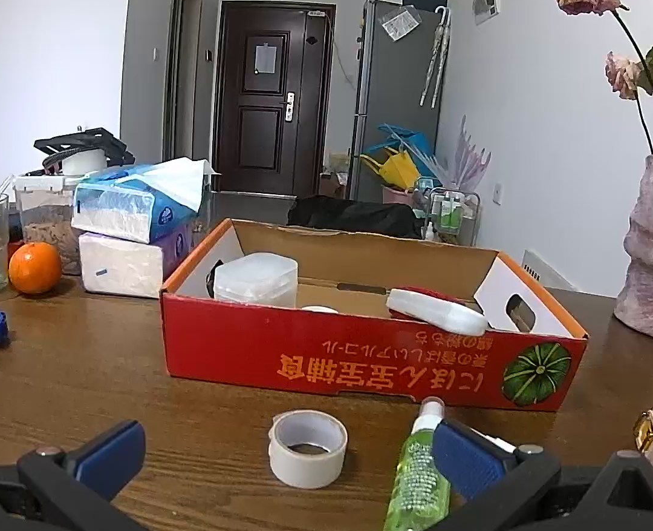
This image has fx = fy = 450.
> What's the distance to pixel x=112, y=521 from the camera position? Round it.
about 6 cm
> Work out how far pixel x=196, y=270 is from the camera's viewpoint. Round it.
about 37 cm
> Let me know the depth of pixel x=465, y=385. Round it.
about 32 cm
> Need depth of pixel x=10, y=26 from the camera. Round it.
about 215 cm
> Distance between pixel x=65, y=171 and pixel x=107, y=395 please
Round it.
about 33 cm
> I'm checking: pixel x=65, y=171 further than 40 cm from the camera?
yes
